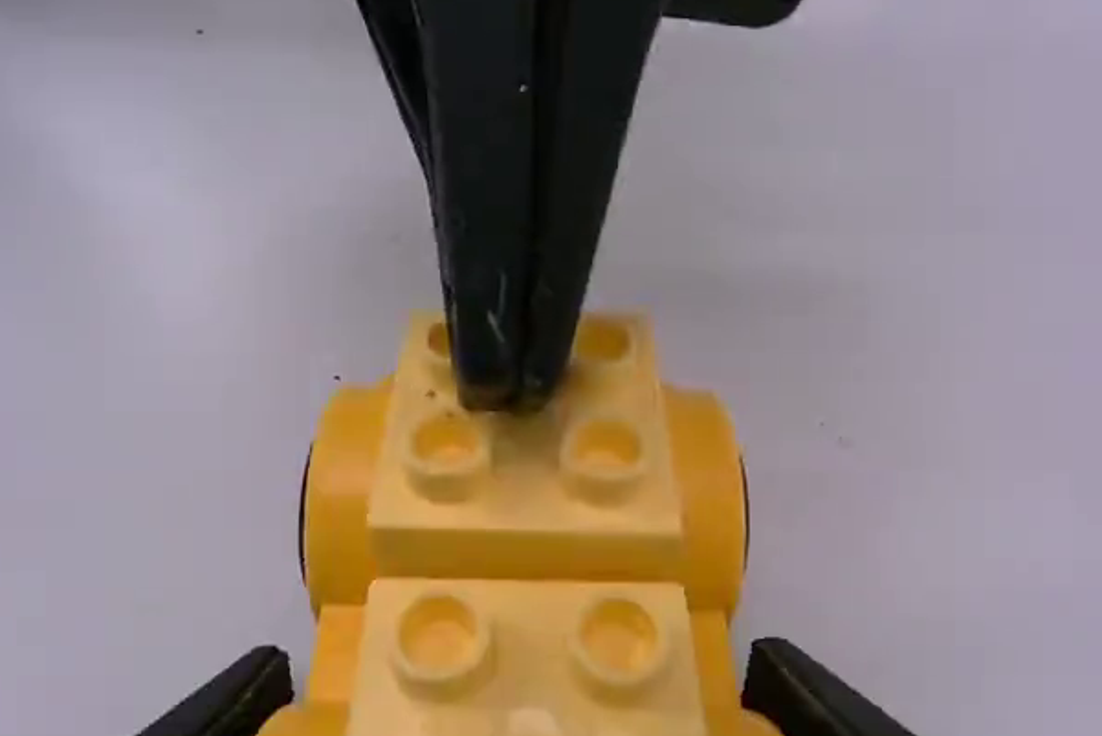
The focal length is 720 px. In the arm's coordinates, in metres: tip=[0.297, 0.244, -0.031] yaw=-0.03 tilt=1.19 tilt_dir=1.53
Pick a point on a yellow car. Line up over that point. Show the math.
Yellow car: at (525, 542)
Going straight down, the gripper lands at: (522, 683)
Error right in the picture: about -0.001 m
Error up in the picture: about 0.002 m
Picture right, in the arm's axes = (cos(yaw), sin(yaw)) = (cos(-0.03), sin(-0.03)) = (1.000, -0.030)
Picture up, in the arm's axes = (-sin(yaw), cos(yaw)) = (0.030, 1.000)
Move = error right * picture right + error up * picture up = -0.001 * (1.000, -0.030) + 0.002 * (0.030, 1.000) = (-0.001, 0.002) m
New position = tip + move = (0.297, 0.244) + (-0.001, 0.002) = (0.296, 0.246) m
Length of the move = sqrt((-0.001)^2 + 0.002^2) = 0.002 m
Lined up before moving (within 0.02 m)? 0.002 < 0.02, so yes
